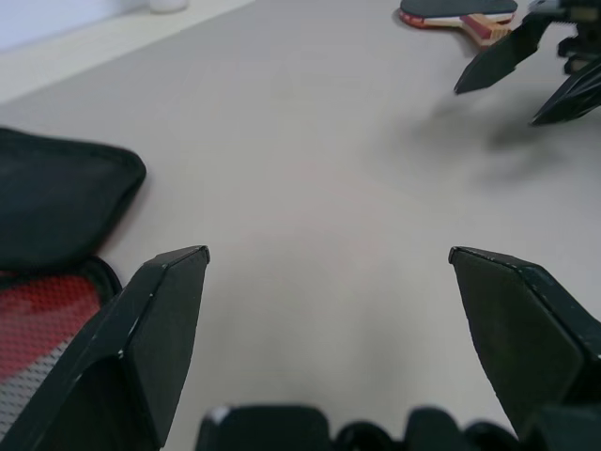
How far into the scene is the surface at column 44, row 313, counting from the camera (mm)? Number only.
192
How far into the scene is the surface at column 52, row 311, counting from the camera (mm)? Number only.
192
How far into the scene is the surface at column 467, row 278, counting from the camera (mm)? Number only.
97
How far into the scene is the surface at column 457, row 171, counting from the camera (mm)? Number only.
252
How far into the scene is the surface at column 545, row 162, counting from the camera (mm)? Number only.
253
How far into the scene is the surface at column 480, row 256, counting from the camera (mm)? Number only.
90
